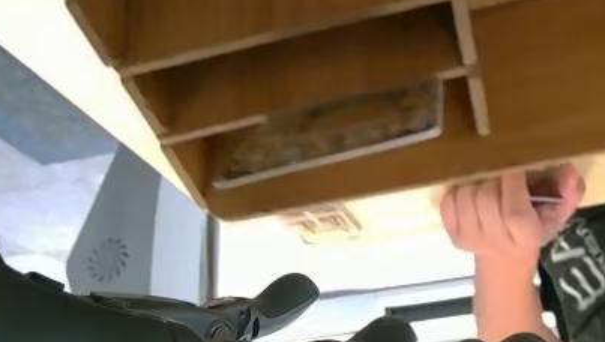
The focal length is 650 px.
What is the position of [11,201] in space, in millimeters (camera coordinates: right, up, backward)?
(-961, -105, -2274)

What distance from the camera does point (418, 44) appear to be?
0.621 ft

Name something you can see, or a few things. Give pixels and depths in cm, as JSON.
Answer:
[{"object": "patterned card", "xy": [328, 134], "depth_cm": 16.4}]

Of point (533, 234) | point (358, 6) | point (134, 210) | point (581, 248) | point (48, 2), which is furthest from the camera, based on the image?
point (134, 210)

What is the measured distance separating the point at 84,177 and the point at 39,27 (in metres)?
1.875

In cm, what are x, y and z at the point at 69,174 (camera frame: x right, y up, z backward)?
(-71.5, -1.4, -210.9)

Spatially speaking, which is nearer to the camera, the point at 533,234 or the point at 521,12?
the point at 521,12

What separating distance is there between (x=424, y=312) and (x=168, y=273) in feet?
8.063

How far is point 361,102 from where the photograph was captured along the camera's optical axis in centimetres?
18.6

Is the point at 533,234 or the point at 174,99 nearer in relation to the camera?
the point at 174,99

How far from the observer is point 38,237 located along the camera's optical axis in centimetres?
255.5

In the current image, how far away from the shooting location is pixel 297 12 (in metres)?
0.179

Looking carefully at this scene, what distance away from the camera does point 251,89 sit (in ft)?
0.672

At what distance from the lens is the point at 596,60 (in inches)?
7.76

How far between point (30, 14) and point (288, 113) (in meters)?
0.202

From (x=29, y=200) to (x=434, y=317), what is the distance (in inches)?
87.61

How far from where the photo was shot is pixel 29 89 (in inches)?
67.27

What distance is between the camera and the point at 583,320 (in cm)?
89.9
